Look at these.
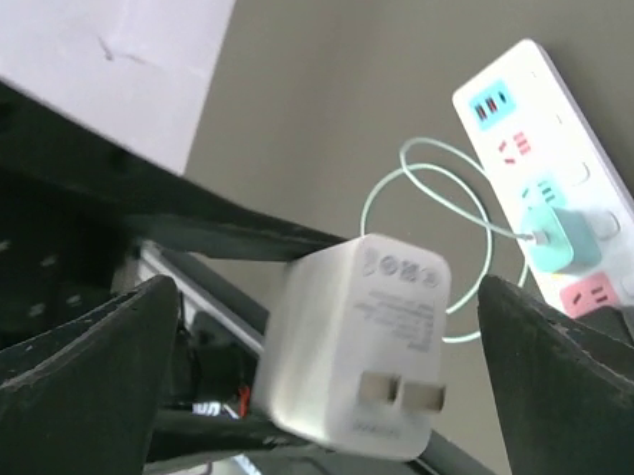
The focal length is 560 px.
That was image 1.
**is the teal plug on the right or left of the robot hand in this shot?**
right

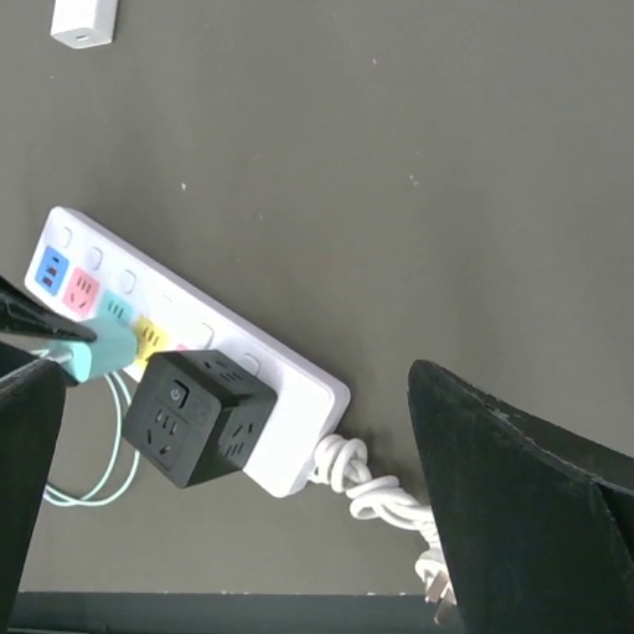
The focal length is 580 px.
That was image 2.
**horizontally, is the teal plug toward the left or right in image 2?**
left

